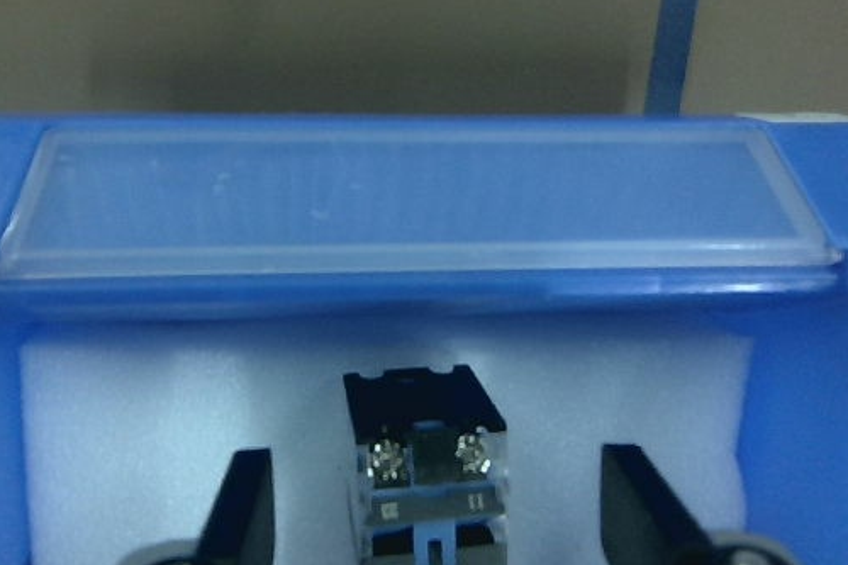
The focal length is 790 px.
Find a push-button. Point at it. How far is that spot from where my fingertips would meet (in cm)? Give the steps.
Where the fingertips would meet: at (434, 482), depth ~ 16.0 cm
Push-button: at (424, 470), depth ~ 15.5 cm
Forward = object depth - fingertip depth = 15.5 - 16.0 = -0.5 cm
Right of the fingertips ~ -0.2 cm
Down from the fingertips ~ -0.4 cm
Straight-line distance = sqrt(forward**2 + right**2 + down**2) = sqrt((-0.5)**2 + (-0.2)**2 + (-0.4)**2) = 0.7 cm
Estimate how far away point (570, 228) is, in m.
0.14
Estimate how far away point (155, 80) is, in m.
0.20
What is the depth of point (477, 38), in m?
0.21
